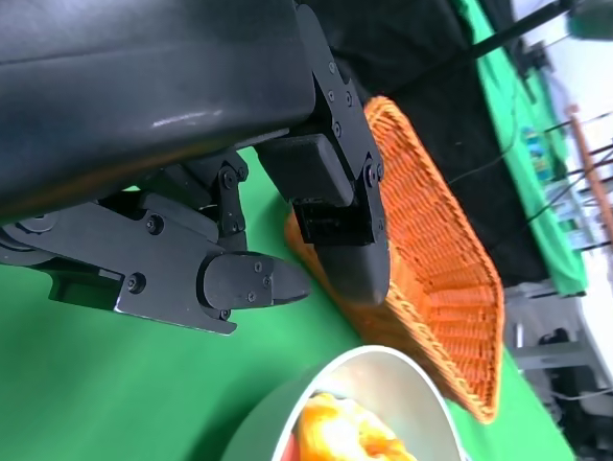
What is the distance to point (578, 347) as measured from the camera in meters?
1.20

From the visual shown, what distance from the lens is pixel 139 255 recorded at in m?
0.08

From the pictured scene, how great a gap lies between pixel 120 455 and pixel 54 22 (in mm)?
239

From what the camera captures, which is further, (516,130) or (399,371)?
(516,130)

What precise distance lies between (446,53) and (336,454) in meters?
0.75

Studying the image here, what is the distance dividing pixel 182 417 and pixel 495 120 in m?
0.78

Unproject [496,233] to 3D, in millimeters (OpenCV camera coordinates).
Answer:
(453, 7, 956)

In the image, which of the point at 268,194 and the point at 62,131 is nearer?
the point at 62,131

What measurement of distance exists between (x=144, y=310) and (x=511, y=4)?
1.34 m

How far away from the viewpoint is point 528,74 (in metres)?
1.17

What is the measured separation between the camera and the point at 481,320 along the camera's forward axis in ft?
1.54

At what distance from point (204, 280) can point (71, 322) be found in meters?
0.17

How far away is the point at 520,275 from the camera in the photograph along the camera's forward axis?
1.01 meters

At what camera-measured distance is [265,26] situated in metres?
0.07

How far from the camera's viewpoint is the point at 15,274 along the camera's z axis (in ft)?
0.71

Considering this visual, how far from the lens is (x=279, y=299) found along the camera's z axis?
123 mm

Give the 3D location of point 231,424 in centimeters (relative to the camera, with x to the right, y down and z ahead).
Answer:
(-5.0, 13.1, 27.6)

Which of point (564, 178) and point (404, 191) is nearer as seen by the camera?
point (404, 191)

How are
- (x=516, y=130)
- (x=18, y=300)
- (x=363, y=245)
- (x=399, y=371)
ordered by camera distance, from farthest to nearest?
(x=516, y=130)
(x=399, y=371)
(x=18, y=300)
(x=363, y=245)

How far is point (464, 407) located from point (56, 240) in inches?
15.00

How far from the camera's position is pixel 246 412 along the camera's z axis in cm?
28.7

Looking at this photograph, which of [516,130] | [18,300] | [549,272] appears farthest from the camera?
[549,272]

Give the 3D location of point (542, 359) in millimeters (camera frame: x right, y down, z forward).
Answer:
(767, 418, 1288)
